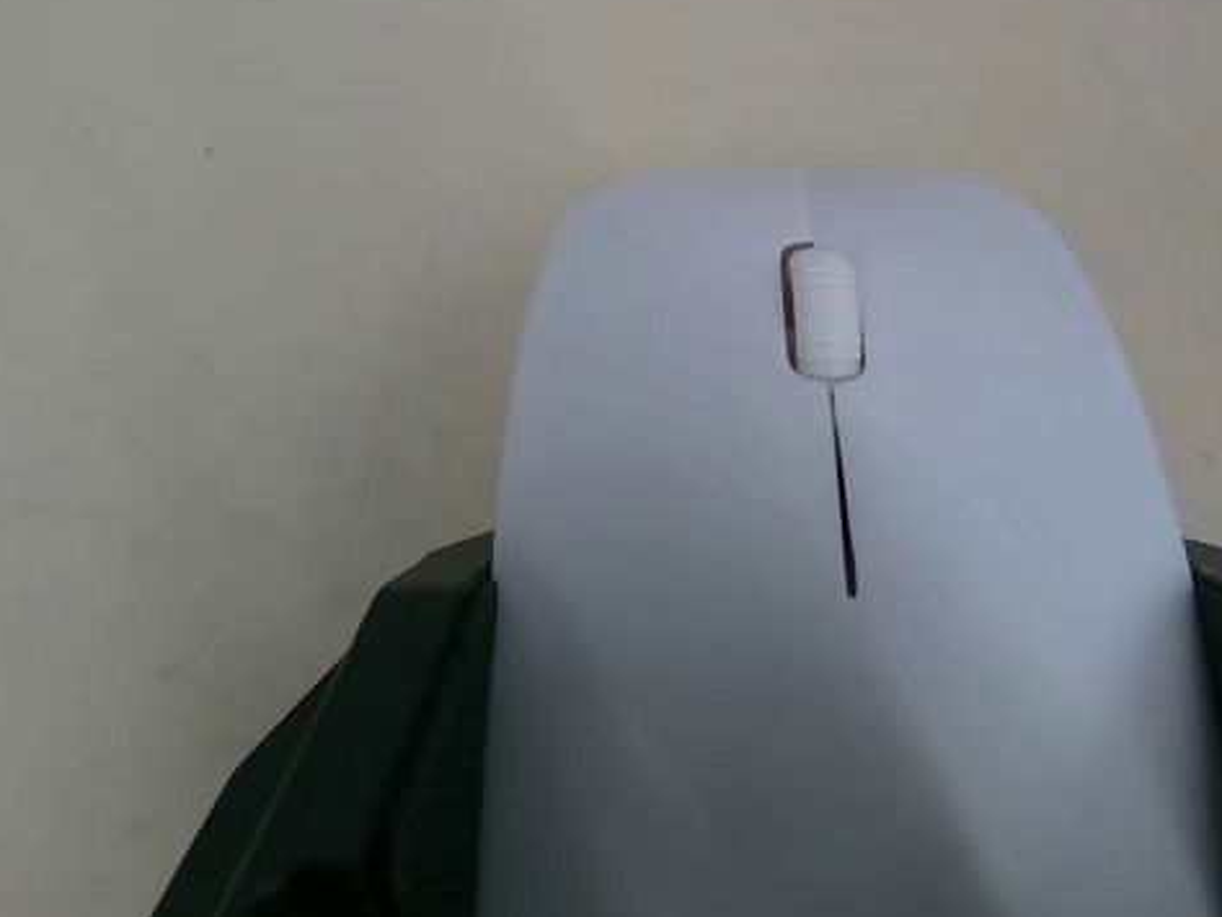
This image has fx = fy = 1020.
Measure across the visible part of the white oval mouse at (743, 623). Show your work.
True size: about 5.6 cm
Edge pixels: (499, 623), (1192, 623)
Apparent size = 1192 - 499 = 693 px
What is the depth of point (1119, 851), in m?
0.07
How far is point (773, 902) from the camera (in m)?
0.07
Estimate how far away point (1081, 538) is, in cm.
8.4
